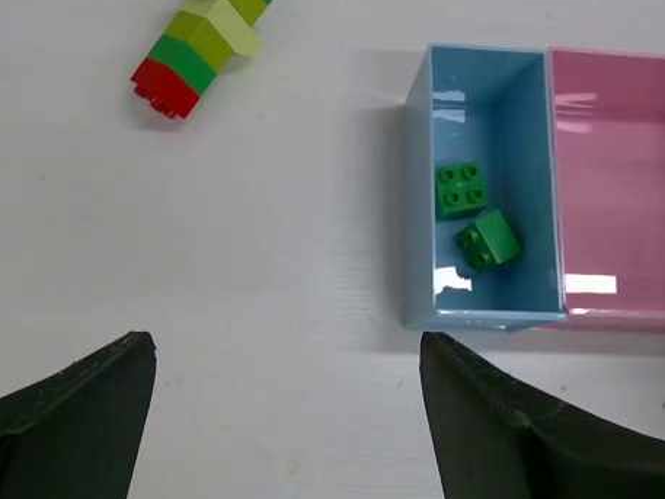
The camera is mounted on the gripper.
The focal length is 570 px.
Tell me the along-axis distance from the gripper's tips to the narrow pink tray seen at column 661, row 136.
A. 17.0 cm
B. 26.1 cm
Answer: B. 26.1 cm
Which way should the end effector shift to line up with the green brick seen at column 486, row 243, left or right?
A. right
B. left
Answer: A. right
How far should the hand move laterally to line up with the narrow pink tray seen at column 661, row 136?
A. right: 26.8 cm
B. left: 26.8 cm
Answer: A. right: 26.8 cm
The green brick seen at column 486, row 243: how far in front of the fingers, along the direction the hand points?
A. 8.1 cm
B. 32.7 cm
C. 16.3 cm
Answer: C. 16.3 cm
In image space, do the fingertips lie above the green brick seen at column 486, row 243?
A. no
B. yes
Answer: A. no
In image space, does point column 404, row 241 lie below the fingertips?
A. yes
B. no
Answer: B. no
